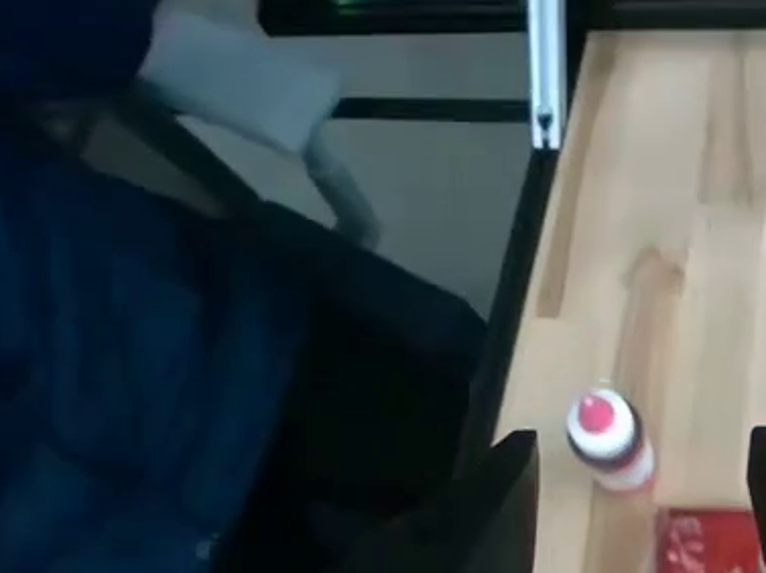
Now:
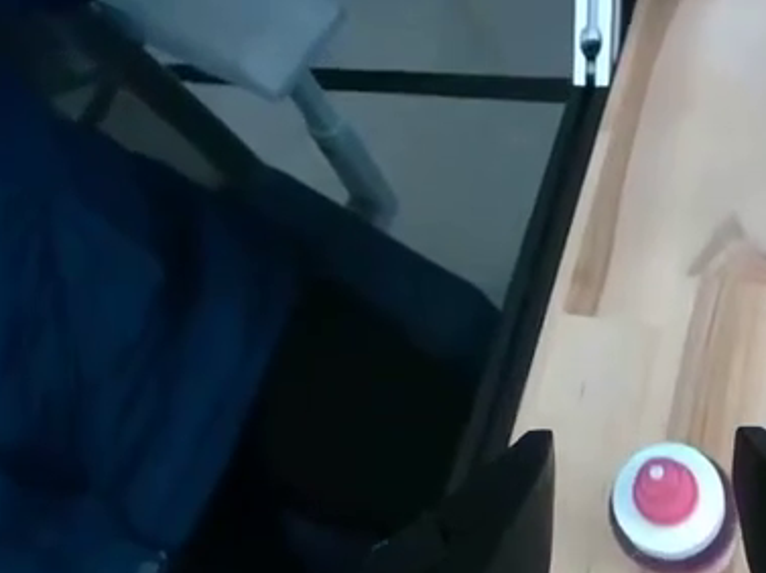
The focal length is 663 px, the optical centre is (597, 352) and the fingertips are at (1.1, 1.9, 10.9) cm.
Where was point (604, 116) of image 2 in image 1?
[557, 172]
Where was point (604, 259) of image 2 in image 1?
[561, 278]
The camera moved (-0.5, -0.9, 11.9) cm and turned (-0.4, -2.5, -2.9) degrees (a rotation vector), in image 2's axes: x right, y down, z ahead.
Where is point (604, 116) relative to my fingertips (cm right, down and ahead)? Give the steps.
Match in image 1: (557, 172)
Lens distortion: small
Corrected for the turn = (557, 172) rotated by (0.4, 2.5, 2.9) degrees = (595, 166)
Disparity in y = 166 − 116 = 50 px
Pixels from centre = 166 − 352 = -186 px
Depth = (focal length × move down − pixels from centre × move ahead) / disparity = (663 × (-0.9) − (-186) × 11.9) / 50 = (-596.7 − (-2213.4)) / 50 = 1616.7 / 50 = 32.3 cm
Right of the camera = (x − centre x) × depth / focal length = (604 − 597) × 32.3 / 663 = 0.3 cm
Down from the camera = (y − centre y) × depth / focal length = (116 − 352) × 32.3 / 663 = -11.5 cm
Offset = (right, down, depth) − fingertips = (0.3, -11.5, 32.3) − (1.1, 1.9, 10.9) = (-0.8, -13.4, 21.4) cm
If I closed now, would that point be between the fingertips? no
